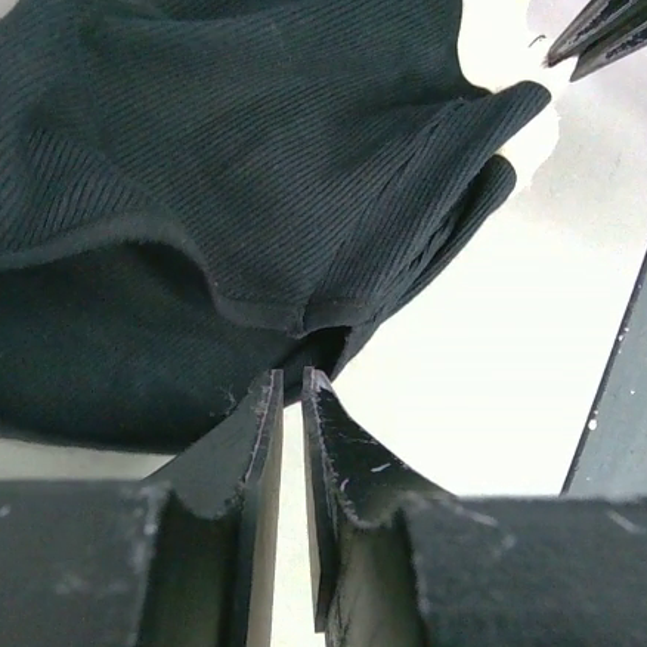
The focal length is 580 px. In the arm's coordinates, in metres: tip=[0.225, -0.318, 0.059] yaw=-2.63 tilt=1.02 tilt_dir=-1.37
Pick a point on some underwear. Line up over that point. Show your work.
Underwear: at (177, 133)
Going straight down, the gripper lands at: (235, 379)
Gap right in the image ≈ -0.027 m
Gap up in the image ≈ 0.069 m
Image right, in the arm's axes = (cos(yaw), sin(yaw)) = (cos(-2.63), sin(-2.63)) = (-0.872, -0.490)
Image up, in the arm's axes = (-sin(yaw), cos(yaw)) = (0.490, -0.872)
Move = gap right × image right + gap up × image up = -0.027 × (-0.872, -0.490) + 0.069 × (0.490, -0.872) = (0.057, -0.047) m
Goal = tip + move = (0.225, -0.318) + (0.057, -0.047) = (0.282, -0.365) m
Distance to move = √(0.057² + (-0.047)²) = 0.074 m
Lined up before the move (within 0.02 m)? 0.074 ≥ 0.02, so no
